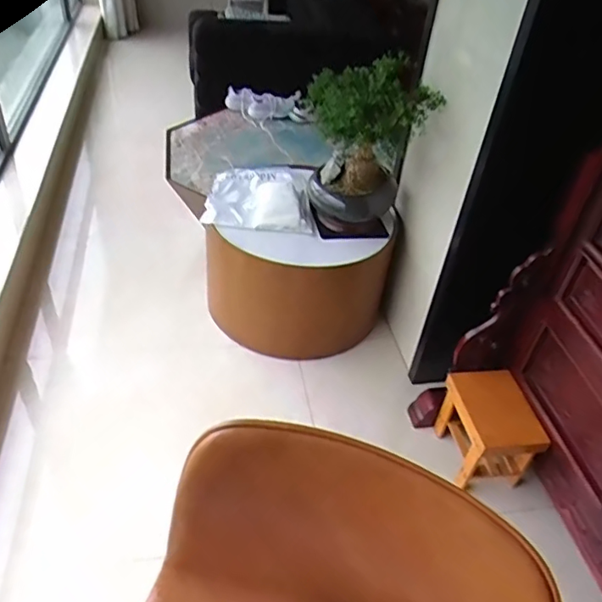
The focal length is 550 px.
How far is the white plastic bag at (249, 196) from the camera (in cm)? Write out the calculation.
Edges: (201, 216), (313, 224)
Actual span ≈ 39.8 cm
Span in pixels = √((313 − 201)² + (224 − 216)²) = 112 px
Distance from the camera = focal length × actual span ÷ span in pixels = 550 × 39.8 ÷ 112 = 195.4 cm
